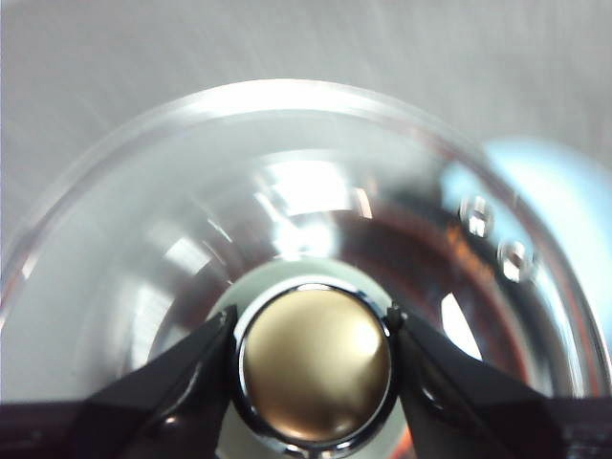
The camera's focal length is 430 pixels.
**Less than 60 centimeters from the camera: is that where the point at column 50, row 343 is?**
yes

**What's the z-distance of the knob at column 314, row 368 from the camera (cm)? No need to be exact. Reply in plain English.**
The depth is 10 centimeters.

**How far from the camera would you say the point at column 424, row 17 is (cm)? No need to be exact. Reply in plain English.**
About 56 centimeters.

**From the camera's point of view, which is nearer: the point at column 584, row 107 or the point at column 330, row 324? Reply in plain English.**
The point at column 330, row 324 is in front.

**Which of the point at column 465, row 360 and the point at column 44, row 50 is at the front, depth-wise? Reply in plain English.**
The point at column 465, row 360.

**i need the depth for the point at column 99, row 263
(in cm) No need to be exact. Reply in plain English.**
Maybe 38 centimeters.

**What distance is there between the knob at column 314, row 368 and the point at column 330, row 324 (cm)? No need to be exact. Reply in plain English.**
approx 1 centimeter

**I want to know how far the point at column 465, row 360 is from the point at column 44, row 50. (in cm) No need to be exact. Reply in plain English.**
About 58 centimeters apart.

